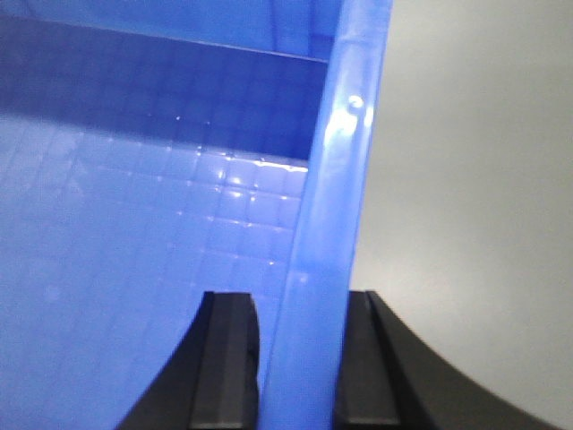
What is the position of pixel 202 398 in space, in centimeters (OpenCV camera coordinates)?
(-1.4, 3.4, 7.6)

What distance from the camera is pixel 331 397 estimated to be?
0.088 meters

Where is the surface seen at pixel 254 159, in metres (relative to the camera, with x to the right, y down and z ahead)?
(-0.021, -0.027, 0.288)

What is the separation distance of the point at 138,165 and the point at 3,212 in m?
0.088

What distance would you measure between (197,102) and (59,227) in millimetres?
120

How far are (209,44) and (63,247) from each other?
0.545ft

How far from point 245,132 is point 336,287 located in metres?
0.203

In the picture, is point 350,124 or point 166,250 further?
point 166,250

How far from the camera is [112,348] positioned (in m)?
0.247

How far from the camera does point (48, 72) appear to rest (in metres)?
0.318

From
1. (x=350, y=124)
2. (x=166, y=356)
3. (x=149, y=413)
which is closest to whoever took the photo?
(x=149, y=413)

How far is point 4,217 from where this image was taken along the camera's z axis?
228mm

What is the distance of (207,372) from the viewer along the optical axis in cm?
8.3

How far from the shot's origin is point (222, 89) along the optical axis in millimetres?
308

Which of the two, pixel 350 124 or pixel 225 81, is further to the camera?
pixel 225 81

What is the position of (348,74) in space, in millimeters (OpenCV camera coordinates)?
(22, -44, 155)

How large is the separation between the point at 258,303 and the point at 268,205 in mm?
61

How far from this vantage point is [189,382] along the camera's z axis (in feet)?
0.261

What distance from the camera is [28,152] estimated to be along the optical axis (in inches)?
11.75

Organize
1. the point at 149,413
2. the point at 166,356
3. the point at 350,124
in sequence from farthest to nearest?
the point at 166,356 → the point at 350,124 → the point at 149,413

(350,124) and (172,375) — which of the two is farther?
(350,124)

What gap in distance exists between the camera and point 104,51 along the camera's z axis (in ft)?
1.051

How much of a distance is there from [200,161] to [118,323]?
0.110m
